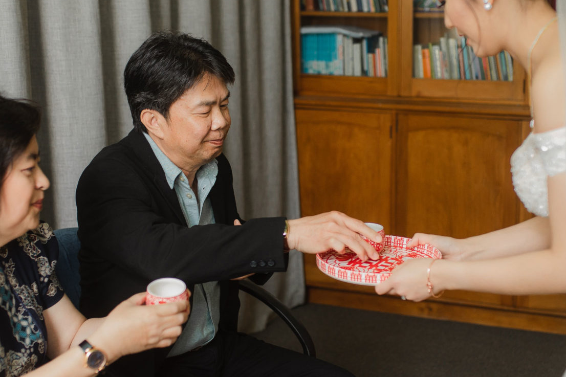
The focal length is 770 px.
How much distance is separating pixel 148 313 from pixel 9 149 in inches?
15.2

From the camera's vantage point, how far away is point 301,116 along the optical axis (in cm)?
384

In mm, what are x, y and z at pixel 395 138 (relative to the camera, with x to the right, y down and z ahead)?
(540, -239, 3658)

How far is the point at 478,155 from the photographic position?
3.49 m

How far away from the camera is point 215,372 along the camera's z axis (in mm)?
2015

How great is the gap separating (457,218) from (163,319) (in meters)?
2.37

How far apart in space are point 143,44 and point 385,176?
1.90m

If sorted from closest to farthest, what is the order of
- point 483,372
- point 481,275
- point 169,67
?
point 481,275, point 169,67, point 483,372

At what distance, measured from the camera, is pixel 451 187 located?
358 cm

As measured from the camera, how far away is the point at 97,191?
1897 millimetres

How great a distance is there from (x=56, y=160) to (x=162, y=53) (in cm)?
69

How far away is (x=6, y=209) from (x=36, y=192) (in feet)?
0.21

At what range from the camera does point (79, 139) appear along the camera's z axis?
8.18 ft

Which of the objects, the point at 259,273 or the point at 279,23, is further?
the point at 279,23

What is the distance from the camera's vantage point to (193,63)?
1.97 metres

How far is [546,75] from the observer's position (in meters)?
1.51

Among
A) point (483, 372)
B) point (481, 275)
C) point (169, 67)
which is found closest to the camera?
point (481, 275)

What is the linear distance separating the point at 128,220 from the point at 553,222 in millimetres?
957

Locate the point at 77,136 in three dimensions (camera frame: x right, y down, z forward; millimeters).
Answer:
(-649, -165, 2488)

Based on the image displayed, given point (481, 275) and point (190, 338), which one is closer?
point (481, 275)

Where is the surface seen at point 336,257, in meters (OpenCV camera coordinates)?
(0.13, 0.17, 1.88)

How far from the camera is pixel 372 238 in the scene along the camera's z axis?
190 cm

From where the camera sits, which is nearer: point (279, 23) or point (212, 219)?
point (212, 219)
